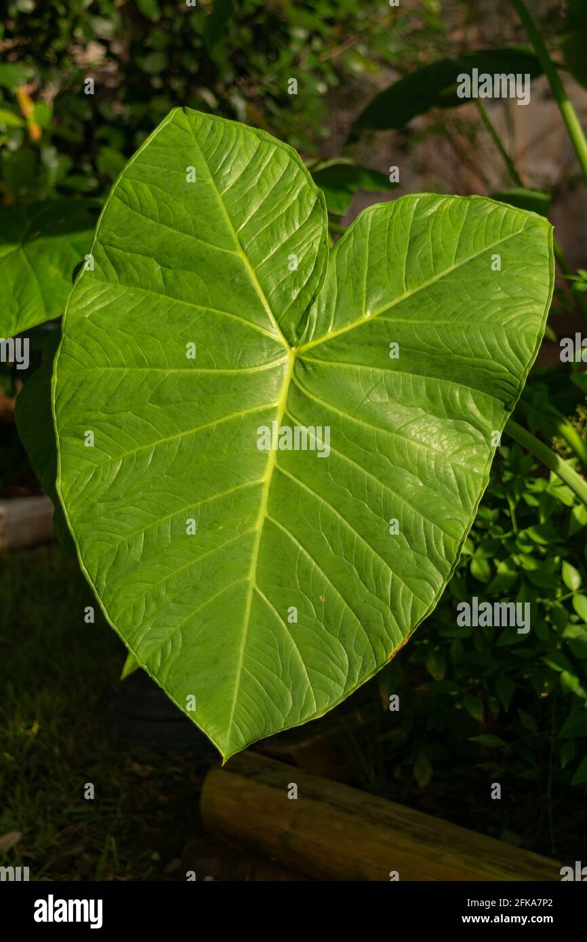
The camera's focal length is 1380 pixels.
### How far is it from the point at <165, 183> over to the wooden log at <350, 830>? Round it. Say it as you would aloud.
eighty-three centimetres

### Give me the range from the camera to the point at <393, 512>. Round it. Say it as you would aloud.
one hundred thirty-three centimetres

### Estimate depth: the wooden log at <350, 830>. Round it. Say it as you would aloud.
one hundred seventy-two centimetres

### Depth reading at the elephant ear leaf at <280, 415>? Round it. Say it as you would aloud.
one hundred thirty-eight centimetres

### So is the point at <420, 270> further from the camera than 260 centimetres, would you say? True or false?
false

